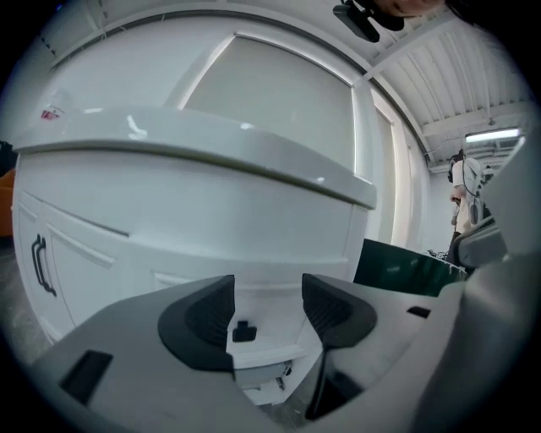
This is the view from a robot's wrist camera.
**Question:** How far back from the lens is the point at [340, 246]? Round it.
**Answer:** Around 0.19 m.

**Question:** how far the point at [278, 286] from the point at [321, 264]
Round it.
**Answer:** I get 0.07 m.

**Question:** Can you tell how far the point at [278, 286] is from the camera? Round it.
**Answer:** 0.16 m, roughly.

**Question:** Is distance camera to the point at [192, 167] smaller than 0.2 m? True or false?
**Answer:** true

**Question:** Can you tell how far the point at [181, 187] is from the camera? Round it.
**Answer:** That's 0.12 m.

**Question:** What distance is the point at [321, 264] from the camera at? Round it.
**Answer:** 0.18 m, roughly.

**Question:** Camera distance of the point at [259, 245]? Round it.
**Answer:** Around 0.15 m.

